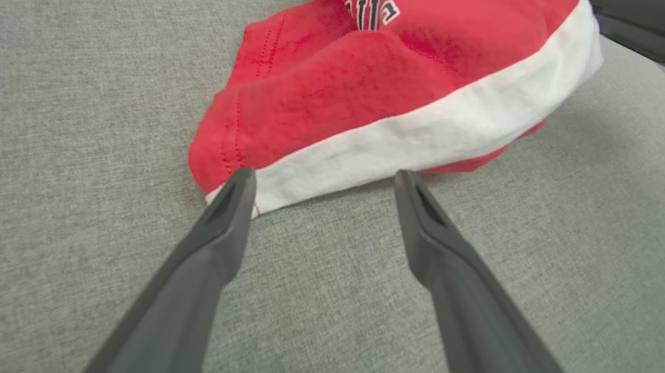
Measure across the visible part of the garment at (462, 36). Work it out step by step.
Physical span ≈ 19.1 cm
Edges: (227, 84), (591, 10)
Span in the image = √((591 − 227)² + (84 − 10)²) = 371 px
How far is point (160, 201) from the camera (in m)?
0.13
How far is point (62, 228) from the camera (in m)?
0.12
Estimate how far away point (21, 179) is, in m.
0.12
